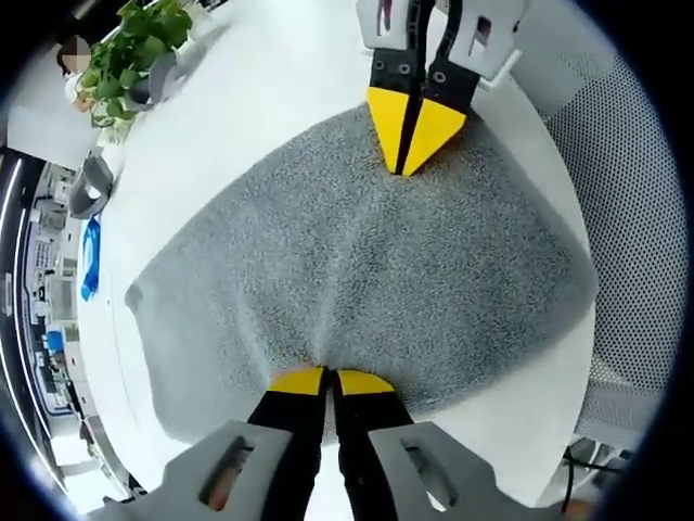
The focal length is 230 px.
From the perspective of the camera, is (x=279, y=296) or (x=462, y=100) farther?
(x=279, y=296)

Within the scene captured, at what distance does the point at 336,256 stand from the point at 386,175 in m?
0.05

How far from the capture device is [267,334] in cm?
12.6

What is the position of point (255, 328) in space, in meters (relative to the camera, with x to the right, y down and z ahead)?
(-0.050, 0.039, 0.130)

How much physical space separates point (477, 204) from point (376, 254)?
6.2cm

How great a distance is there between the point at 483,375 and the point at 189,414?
240 millimetres

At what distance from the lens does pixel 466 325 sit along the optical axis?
97 millimetres

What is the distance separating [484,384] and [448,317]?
0.04 meters

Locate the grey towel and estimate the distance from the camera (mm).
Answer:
(358, 271), 115 mm

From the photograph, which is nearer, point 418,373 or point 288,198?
point 418,373

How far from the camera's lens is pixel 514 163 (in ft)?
0.34

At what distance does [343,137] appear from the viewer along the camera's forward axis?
132 mm

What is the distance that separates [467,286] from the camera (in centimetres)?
10.0

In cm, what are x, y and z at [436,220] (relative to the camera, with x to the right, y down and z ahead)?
(5.0, -2.2, 10.8)

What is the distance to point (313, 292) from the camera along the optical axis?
121 mm

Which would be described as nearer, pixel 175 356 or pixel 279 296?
pixel 279 296

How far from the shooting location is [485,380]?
0.09 meters

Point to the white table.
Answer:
(271, 64)

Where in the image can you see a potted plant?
(136, 49)

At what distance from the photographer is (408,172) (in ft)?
0.37
